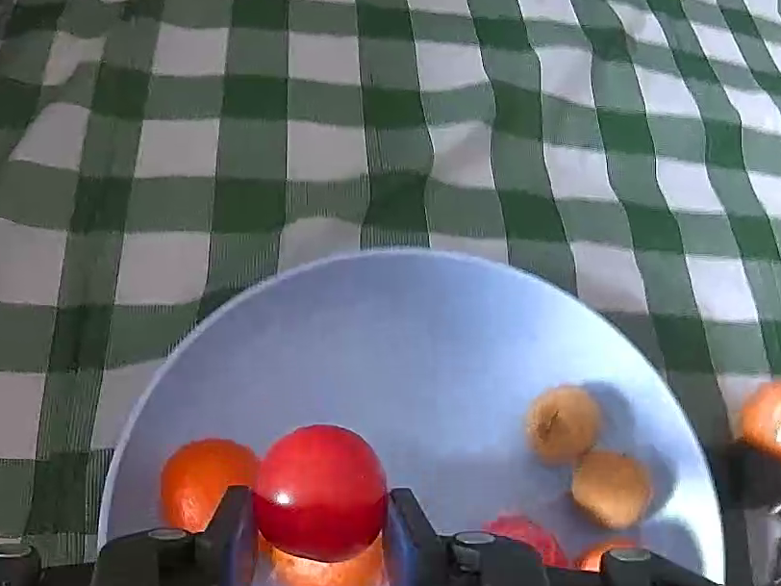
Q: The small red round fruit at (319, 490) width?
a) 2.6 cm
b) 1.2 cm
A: a) 2.6 cm
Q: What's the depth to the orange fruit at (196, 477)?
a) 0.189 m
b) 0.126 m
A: a) 0.189 m
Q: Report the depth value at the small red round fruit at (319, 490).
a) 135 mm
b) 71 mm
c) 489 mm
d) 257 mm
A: a) 135 mm
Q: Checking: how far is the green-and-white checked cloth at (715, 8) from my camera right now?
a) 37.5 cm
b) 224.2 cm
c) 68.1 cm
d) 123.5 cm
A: a) 37.5 cm
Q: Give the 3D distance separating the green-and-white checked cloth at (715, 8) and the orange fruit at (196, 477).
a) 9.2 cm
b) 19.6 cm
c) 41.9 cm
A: c) 41.9 cm
